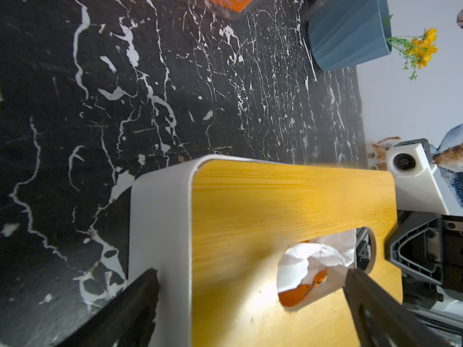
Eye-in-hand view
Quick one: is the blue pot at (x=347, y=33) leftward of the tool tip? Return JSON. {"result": false}
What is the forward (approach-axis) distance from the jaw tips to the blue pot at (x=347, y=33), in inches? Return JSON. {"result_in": 12.9}
